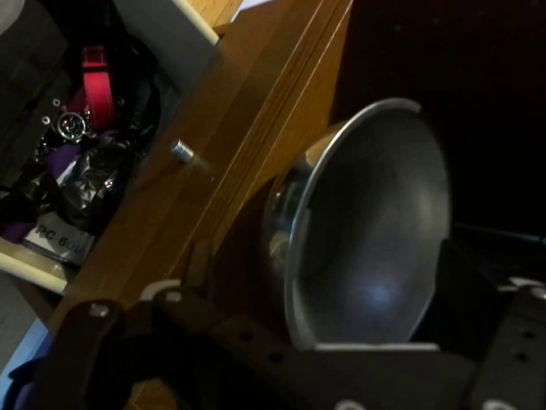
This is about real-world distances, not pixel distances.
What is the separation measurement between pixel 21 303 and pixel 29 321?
0.06 meters

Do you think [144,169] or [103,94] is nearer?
[144,169]

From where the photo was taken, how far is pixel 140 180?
37.4 centimetres

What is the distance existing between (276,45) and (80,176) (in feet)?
0.85

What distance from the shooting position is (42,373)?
8.4 centimetres

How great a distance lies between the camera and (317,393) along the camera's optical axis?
0.238 feet

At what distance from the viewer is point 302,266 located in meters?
0.35

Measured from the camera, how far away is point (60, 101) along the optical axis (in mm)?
452

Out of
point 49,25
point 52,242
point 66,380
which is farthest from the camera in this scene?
point 52,242

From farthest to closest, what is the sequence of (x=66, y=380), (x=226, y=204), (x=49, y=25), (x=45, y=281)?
(x=49, y=25)
(x=45, y=281)
(x=226, y=204)
(x=66, y=380)

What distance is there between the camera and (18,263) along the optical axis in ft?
1.11

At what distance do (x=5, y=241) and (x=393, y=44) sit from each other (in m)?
0.41

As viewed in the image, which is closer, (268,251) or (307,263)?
(268,251)

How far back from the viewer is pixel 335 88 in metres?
0.35

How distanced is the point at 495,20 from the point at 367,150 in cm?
11.9

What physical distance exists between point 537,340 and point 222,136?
26.6cm

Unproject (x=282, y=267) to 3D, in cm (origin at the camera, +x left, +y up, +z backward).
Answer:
(-0.5, -3.7, -24.5)

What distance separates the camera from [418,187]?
14.01 inches

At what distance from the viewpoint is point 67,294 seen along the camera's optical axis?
1.133 ft

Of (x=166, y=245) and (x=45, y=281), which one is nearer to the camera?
(x=166, y=245)

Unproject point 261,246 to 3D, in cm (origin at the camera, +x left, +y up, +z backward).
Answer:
(0.8, -2.8, -27.9)

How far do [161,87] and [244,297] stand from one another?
1.117 ft

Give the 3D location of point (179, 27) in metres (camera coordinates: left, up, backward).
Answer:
(0.098, 0.187, -0.434)
